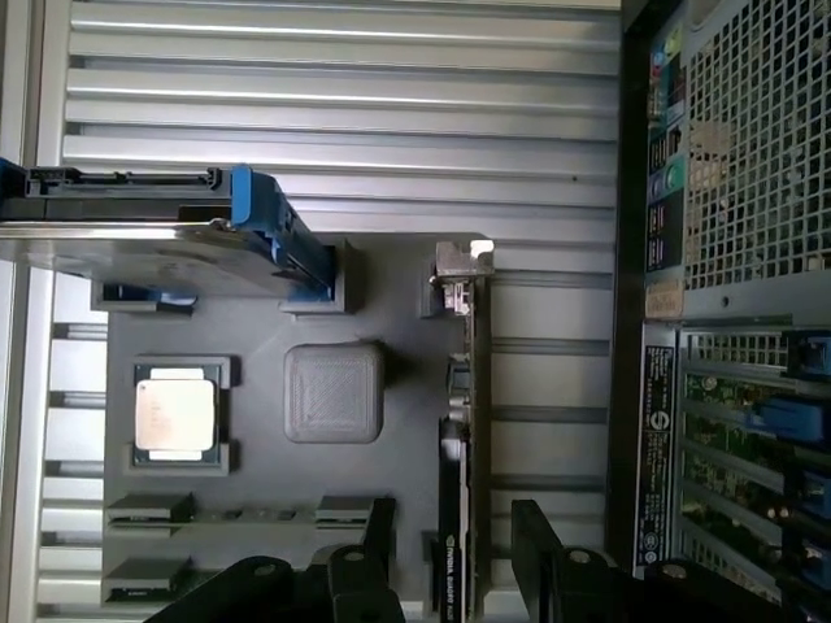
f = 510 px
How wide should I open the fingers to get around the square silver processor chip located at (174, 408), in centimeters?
That'd be about 4.3cm.
